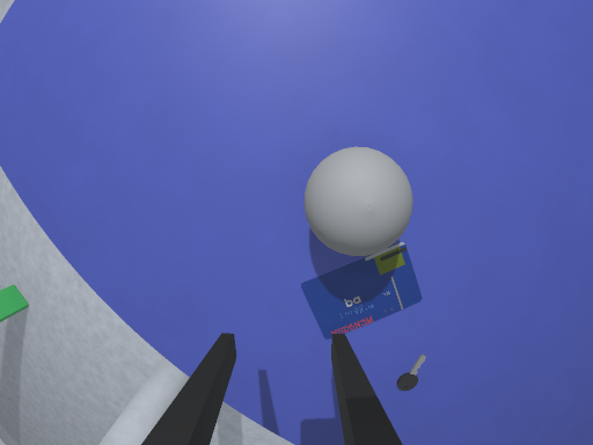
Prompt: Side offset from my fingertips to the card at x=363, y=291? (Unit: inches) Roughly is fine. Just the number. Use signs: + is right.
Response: 2

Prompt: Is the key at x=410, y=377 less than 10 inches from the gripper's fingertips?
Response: Yes

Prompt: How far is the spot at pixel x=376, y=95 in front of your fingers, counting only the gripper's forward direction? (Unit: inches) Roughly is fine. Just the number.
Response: 3

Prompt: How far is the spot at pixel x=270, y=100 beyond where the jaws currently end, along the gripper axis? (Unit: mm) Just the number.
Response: 70

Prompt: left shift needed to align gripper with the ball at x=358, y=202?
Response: No

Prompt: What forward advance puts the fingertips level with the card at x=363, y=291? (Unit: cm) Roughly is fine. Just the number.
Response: 7

